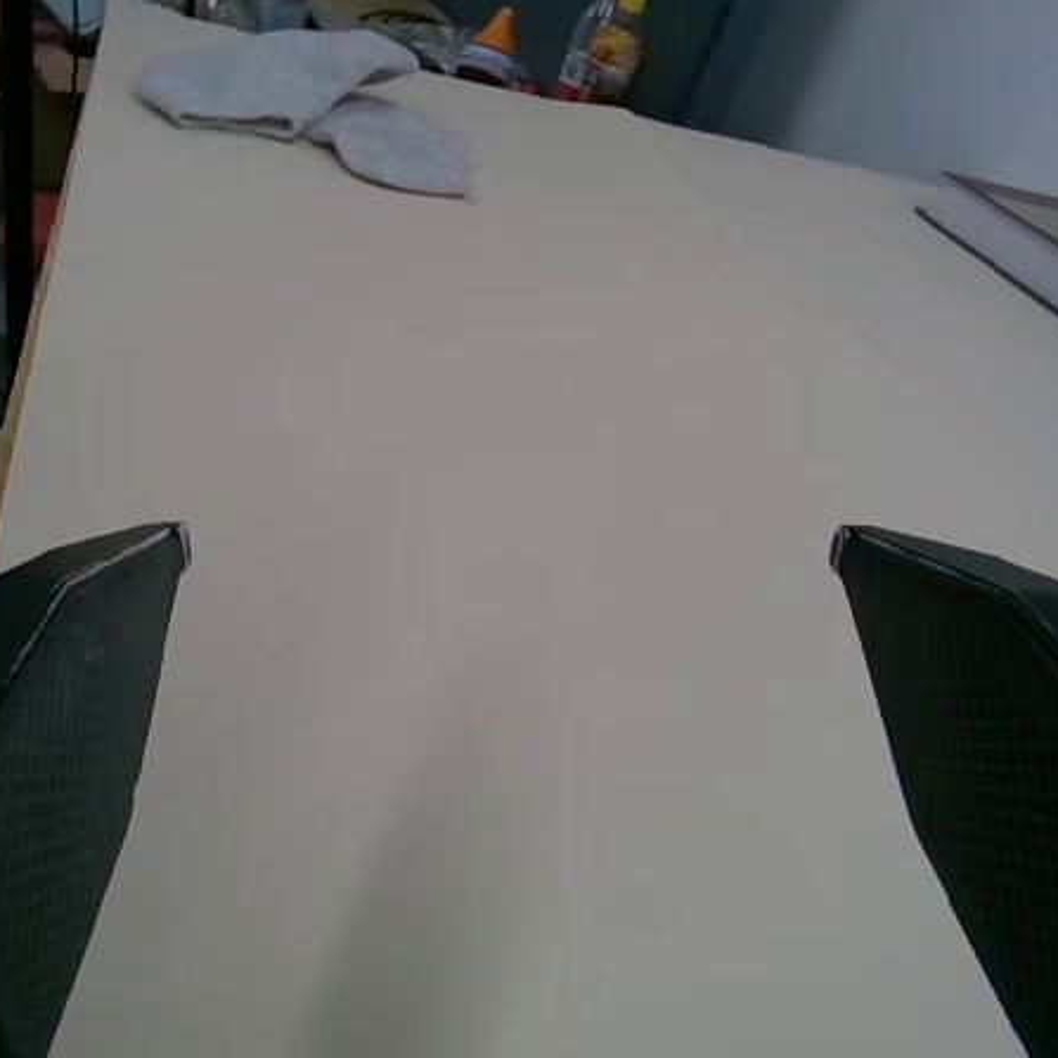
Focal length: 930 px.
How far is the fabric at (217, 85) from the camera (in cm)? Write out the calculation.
True size ≈ 12.9 cm
Edge pixels: (136, 85), (368, 85)
Apparent size = 368 - 136 = 232 px
Depth = focal length · true size / apparent size = 930 · 12.9 / 232 = 51.7 cm
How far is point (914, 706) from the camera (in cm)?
8.6
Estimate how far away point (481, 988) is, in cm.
15.8
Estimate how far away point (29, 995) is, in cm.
6.3
